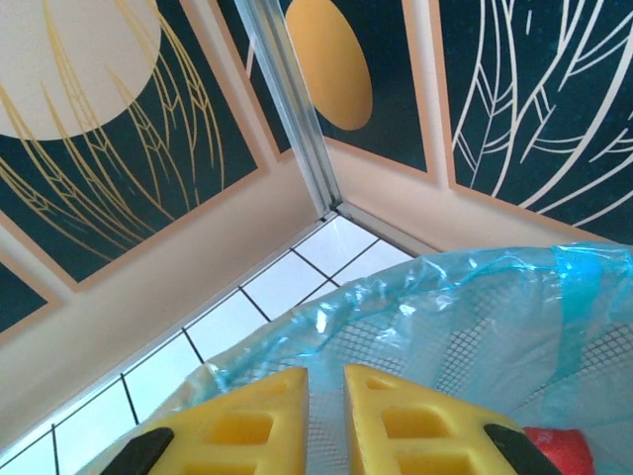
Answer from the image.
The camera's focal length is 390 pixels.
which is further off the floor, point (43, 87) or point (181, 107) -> point (43, 87)
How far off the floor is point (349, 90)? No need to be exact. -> approx. 203 mm
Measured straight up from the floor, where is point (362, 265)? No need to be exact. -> approx. 0 mm
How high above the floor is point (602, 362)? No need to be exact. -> approx. 235 mm
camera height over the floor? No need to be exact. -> approx. 390 mm
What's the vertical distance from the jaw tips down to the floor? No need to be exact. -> approx. 306 mm
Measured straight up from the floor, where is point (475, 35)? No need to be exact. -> approx. 273 mm
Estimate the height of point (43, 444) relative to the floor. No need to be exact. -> approx. 0 mm
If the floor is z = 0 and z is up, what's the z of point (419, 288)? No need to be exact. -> approx. 278 mm
